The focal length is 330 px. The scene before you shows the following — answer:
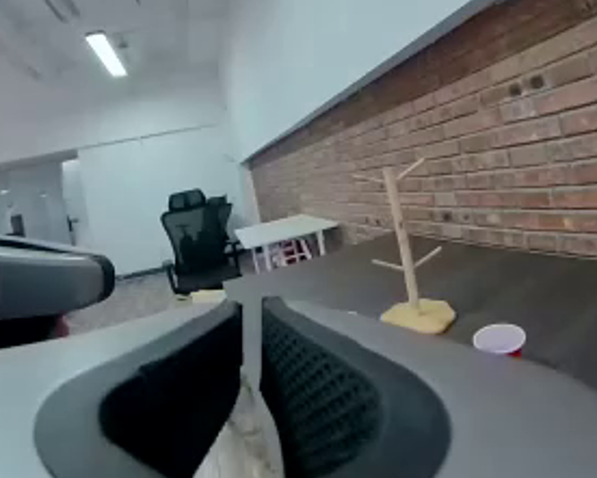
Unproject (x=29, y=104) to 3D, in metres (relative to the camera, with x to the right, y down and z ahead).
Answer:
(-4.187, -1.842, 3.742)

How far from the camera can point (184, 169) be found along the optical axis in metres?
4.636

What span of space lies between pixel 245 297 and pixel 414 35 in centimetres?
100.8

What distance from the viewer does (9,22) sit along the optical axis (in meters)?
2.267

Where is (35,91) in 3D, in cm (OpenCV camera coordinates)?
(-409.9, -206.0, 373.1)

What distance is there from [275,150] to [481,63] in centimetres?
257.3

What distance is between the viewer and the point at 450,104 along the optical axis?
98.7 cm

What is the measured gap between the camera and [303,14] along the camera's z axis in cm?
143.7

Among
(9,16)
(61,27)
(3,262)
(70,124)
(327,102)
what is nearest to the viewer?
(3,262)

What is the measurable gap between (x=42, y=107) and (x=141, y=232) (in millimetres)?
2567

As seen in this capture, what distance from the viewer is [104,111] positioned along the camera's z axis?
414.4cm

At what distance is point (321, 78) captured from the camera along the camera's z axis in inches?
59.48

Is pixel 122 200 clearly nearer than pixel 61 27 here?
No

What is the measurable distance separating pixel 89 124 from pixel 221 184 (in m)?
2.283

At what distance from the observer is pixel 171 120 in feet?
14.586

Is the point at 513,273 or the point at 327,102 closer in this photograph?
the point at 513,273

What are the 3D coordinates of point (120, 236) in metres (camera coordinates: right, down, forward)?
(-2.693, 0.077, 4.622)

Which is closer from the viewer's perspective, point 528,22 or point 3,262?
point 3,262

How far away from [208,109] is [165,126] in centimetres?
72.5

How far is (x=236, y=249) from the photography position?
3.009m

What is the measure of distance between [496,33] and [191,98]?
4.609 m

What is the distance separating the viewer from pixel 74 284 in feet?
0.424

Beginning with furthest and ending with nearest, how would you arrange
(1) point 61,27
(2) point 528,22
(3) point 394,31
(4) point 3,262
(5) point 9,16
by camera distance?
(1) point 61,27 → (5) point 9,16 → (3) point 394,31 → (2) point 528,22 → (4) point 3,262
